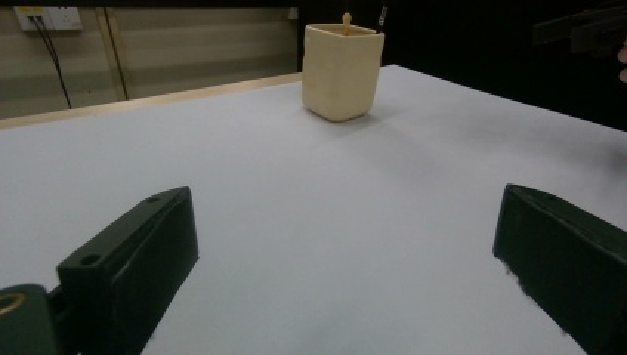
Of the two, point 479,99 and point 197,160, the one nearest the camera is point 197,160.
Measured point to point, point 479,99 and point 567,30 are 20.6 centimeters apart.
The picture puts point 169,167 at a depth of 30.6 centimeters.
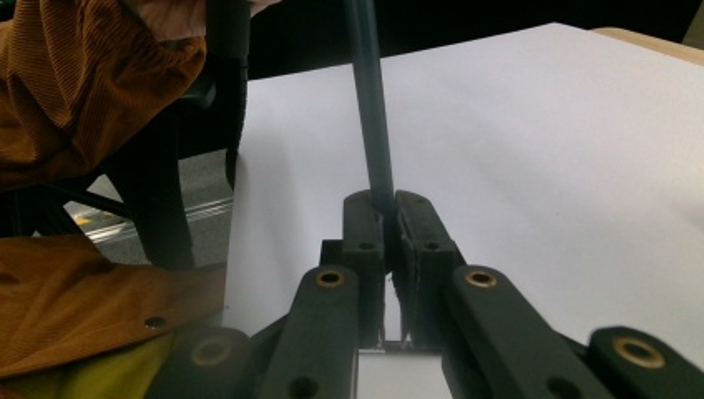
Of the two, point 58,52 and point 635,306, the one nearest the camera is point 635,306.
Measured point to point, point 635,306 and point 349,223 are 18.3 centimeters apart.
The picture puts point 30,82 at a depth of 28.0 centimeters.
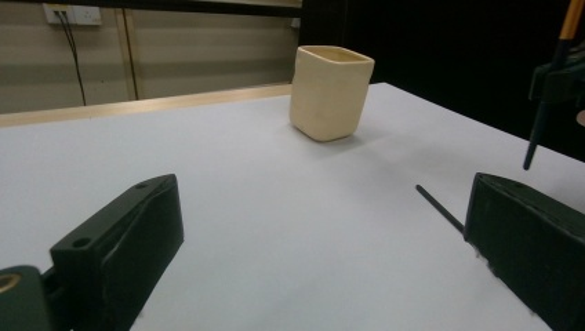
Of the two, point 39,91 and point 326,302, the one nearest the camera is point 326,302.
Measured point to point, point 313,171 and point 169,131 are 19.2 centimeters apart.
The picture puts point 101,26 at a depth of 119.0 centimeters.
